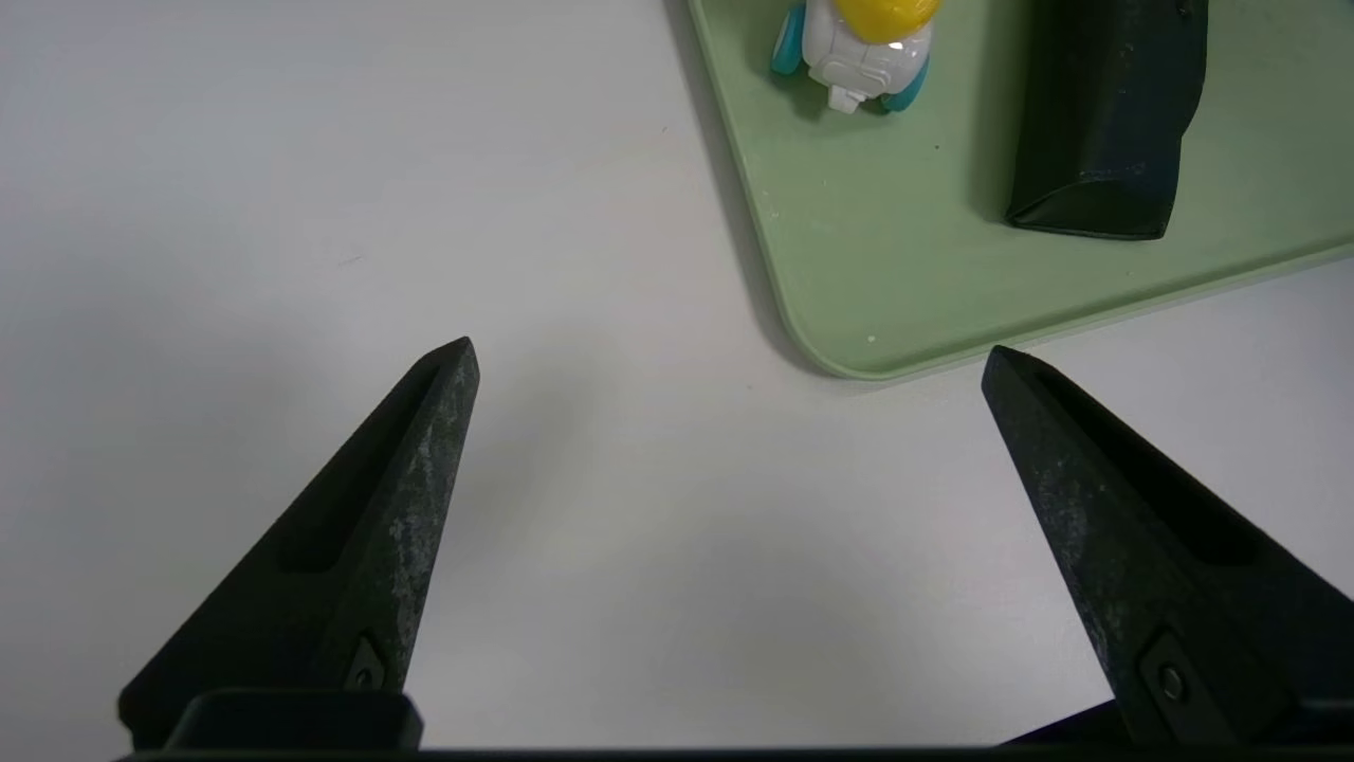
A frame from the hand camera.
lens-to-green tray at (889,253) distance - 26.9 cm
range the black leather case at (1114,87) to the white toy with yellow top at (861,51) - 9.5 cm
